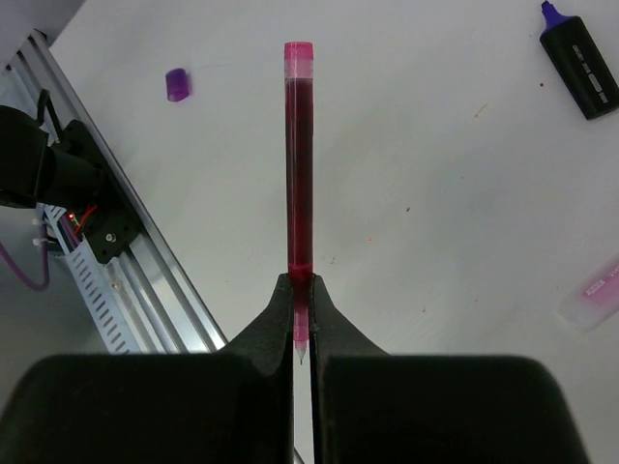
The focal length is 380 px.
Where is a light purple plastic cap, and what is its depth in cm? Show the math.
Location: (177, 79)
Edges: (176, 69), (179, 100)
Size in pixels = sqrt((179 - 176)^2 + (100 - 69)^2) = 31 px
Real size ≈ 3.5 cm
Distance from the camera = focal length * real size / size in pixels = 380 * 3.5 / 31 = 42.9 cm
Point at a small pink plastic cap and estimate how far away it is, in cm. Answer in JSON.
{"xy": [295, 50], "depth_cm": 11.8}
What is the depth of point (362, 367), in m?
0.034
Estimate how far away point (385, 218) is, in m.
0.319
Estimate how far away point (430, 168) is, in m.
0.311
